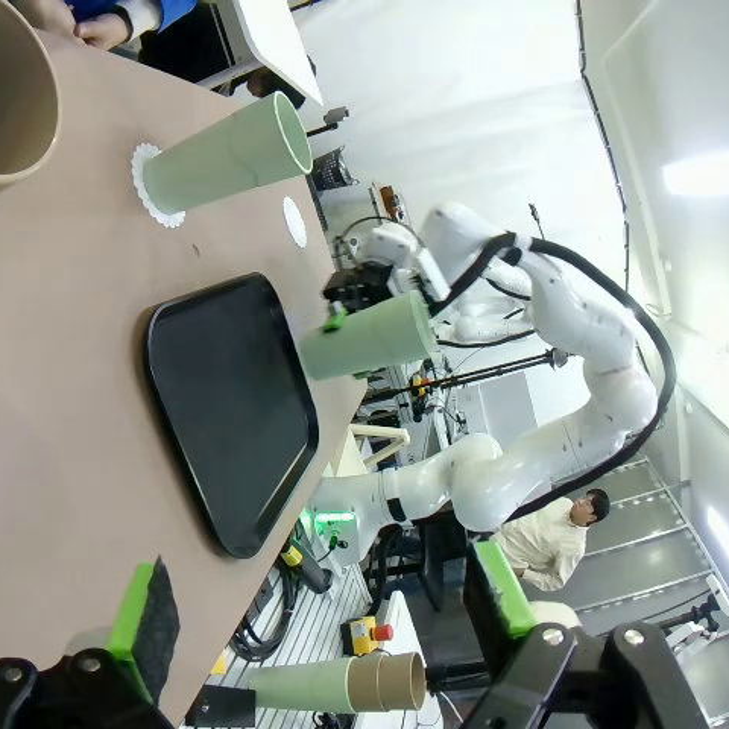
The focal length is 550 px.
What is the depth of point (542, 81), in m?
2.597
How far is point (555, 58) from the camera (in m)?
2.536
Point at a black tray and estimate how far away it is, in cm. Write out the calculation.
Pixel: (228, 383)
Endpoints: (198, 292), (274, 521)
Apparent size = √((274 - 198)² + (521 - 292)²) = 241 px
Real size ≈ 26.4 cm
Depth = focal length × real size / apparent size = 550 × 26.4 / 241 = 60.2 cm
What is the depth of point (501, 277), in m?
2.258
